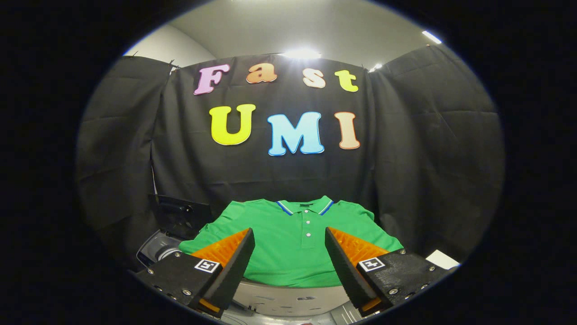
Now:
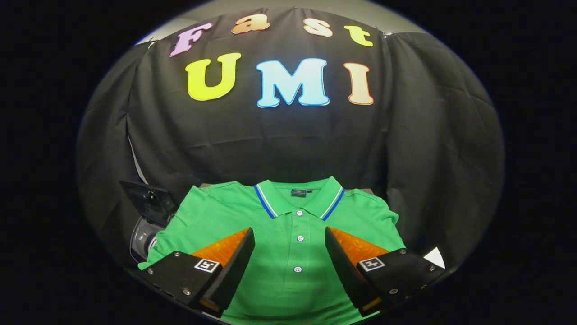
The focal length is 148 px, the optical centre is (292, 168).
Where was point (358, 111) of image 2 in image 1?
[348, 154]
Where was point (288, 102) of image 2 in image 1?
[292, 151]
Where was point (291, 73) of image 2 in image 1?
[294, 126]
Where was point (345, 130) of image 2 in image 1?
[339, 171]
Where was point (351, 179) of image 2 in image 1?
hidden
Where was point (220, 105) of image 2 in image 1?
[238, 150]
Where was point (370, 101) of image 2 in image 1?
[357, 145]
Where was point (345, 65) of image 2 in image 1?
[335, 115]
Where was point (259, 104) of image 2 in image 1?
[270, 152]
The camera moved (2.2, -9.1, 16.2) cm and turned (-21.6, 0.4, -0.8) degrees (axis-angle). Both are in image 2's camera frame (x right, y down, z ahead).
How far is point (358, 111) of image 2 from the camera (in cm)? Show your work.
Match in image 1: (348, 154)
Lens distortion: too large to triangulate
Depth ≈ 66.5 cm
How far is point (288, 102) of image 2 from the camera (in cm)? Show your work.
Match in image 1: (292, 151)
Lens distortion: too large to triangulate
Depth ≈ 65.2 cm
